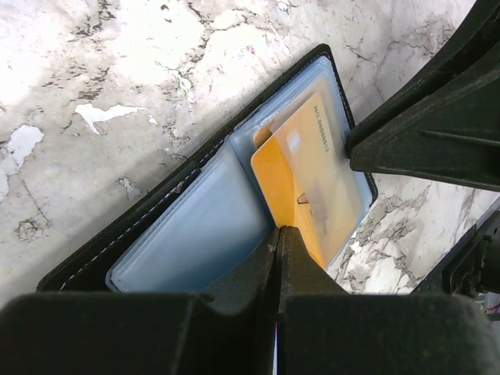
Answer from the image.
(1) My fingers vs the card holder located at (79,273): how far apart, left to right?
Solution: left by 2 in
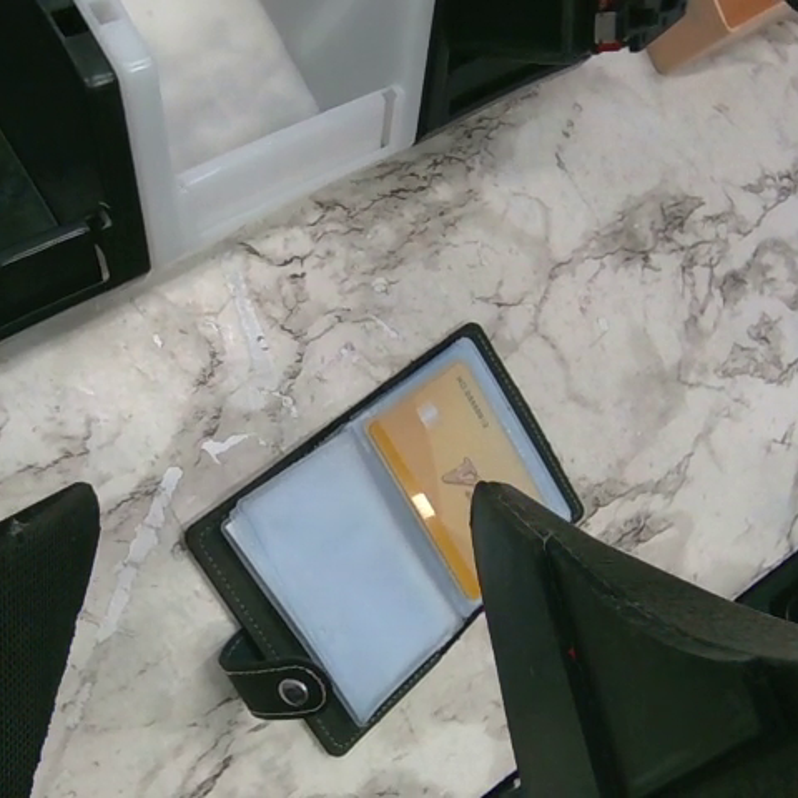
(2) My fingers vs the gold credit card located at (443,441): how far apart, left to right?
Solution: right by 2 in
